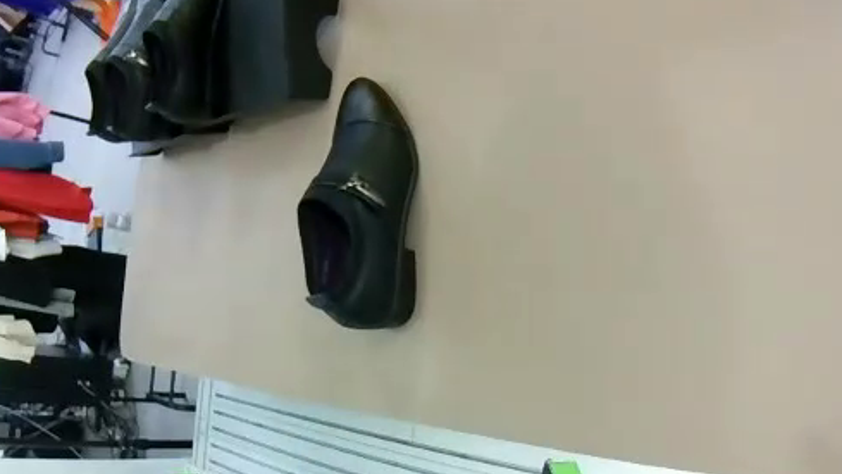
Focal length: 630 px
The width of the loose shoe seen at (360, 207) is 11cm.
In camera coordinates, the loose shoe seen at (360, 207) has a depth of 56cm.
Measured in 3D, the distance from the stand seen at (279, 7) to the loose shoe seen at (360, 207) is 30cm.
The estimated depth of the stand seen at (279, 7) from the camera is 68cm.
